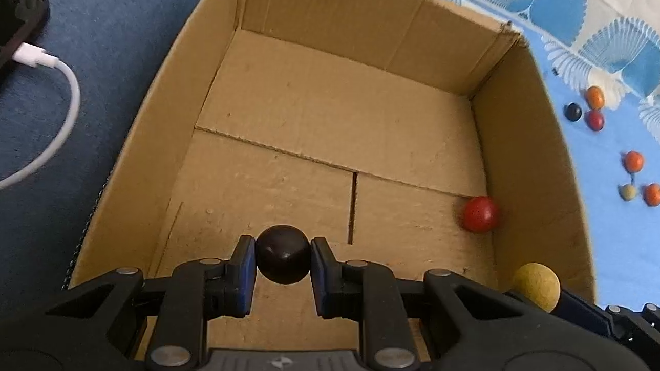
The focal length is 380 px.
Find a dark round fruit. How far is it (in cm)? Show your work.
Location: (283, 254)
Opposite edges: (283, 224), (283, 284)
Size in the image = 284 - 224 = 60 px
Actual size: about 2.3 cm
Distance = focal length * actual size / size in the image = 380 * 2.3 / 60 = 14.6 cm
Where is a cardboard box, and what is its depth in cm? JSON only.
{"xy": [377, 1], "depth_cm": 31.7}
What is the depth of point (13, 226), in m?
0.14
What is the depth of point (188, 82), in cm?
24.3
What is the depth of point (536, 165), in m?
0.26
